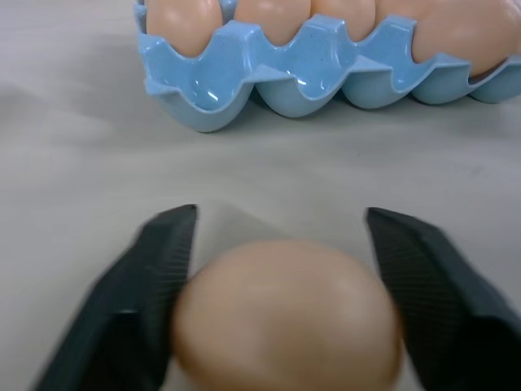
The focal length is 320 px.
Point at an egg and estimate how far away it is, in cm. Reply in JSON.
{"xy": [281, 315], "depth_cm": 6.4}
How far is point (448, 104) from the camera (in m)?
0.185
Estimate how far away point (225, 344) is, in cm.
6.2
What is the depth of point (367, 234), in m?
0.115
